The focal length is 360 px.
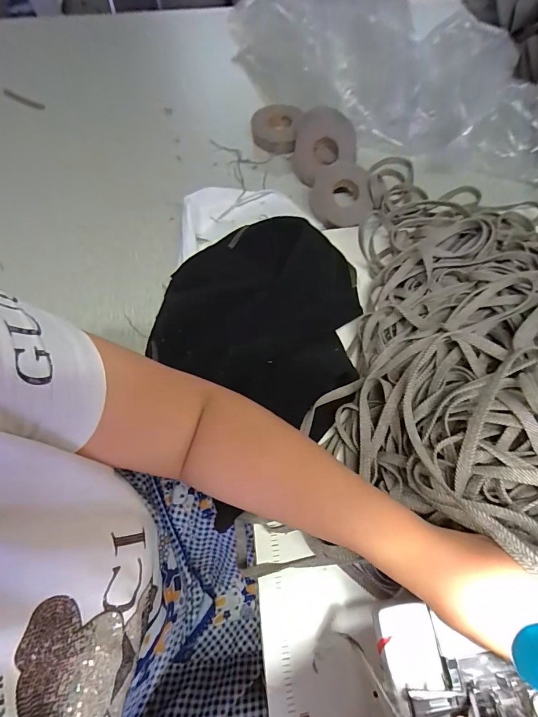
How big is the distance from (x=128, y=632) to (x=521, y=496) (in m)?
0.327

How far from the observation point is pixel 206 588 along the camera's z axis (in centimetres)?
48.2

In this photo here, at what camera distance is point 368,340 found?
0.422 meters

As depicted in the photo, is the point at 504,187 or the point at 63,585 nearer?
the point at 63,585

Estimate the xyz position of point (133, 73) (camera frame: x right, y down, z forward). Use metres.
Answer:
(-0.301, -0.639, 0.933)

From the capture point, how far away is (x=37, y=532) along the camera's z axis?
20.5 centimetres

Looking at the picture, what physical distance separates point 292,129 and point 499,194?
0.352m

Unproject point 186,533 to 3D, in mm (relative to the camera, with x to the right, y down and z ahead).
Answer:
(-109, 239, 470)

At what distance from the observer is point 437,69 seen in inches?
22.52

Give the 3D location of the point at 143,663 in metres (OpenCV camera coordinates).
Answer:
(-0.127, 0.316, 0.350)

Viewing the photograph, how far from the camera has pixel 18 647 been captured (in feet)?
0.627

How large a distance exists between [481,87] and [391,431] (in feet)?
1.621

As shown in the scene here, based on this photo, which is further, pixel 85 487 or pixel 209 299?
pixel 209 299

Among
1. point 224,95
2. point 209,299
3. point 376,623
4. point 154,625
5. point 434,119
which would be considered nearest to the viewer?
point 376,623

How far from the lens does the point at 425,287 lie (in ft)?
1.404

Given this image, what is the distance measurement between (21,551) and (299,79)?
0.781 metres

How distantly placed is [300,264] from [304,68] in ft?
1.360

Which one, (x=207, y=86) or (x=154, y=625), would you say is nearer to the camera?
(x=154, y=625)

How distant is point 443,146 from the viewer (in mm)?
558

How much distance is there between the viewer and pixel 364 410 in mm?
370

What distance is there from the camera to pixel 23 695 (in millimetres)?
188

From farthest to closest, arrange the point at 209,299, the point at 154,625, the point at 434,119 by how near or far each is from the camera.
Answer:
the point at 434,119 → the point at 209,299 → the point at 154,625

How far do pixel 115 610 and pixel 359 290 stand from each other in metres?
0.430
